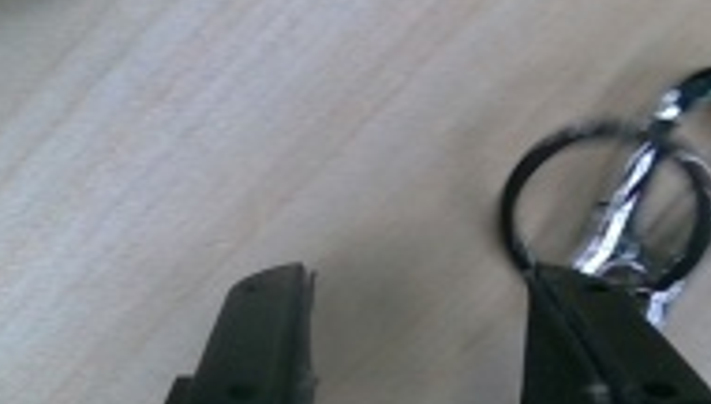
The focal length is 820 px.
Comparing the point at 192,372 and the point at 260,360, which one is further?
the point at 192,372

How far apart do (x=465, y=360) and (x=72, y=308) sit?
0.06 metres

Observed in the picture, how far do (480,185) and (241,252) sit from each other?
38 mm

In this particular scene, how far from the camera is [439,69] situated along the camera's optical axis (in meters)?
0.13

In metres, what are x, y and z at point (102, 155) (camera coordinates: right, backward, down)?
(-0.037, -0.120, -0.007)

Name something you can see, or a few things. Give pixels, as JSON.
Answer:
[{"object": "keyring clip", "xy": [671, 177]}]

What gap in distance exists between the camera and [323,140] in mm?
125

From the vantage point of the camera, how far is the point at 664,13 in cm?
13.3

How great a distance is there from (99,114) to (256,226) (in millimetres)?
28

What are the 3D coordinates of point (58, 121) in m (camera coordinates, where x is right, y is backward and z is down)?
(-0.044, -0.120, -0.012)

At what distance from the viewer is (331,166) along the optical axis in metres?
0.12

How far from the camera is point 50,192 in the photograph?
0.12 metres

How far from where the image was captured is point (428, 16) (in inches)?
5.04

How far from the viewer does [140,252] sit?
120 mm

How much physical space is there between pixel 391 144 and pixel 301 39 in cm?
2.1

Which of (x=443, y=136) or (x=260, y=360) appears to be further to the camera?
(x=443, y=136)

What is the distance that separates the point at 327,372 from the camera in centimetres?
12.2
